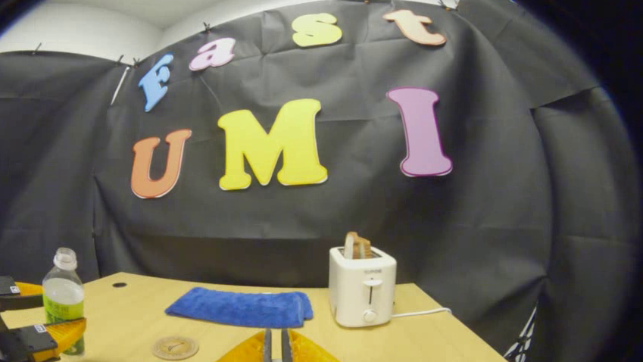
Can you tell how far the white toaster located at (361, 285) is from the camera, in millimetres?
Approximately 412 millimetres.
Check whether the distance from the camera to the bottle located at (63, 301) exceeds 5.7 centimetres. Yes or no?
yes
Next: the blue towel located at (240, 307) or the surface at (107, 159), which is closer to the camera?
Closer: the blue towel located at (240, 307)
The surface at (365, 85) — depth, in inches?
Estimated at 27.8 inches.
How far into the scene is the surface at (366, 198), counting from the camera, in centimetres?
Around 64.8 centimetres.
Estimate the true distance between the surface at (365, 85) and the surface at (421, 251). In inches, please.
I'd say 21.8 inches.
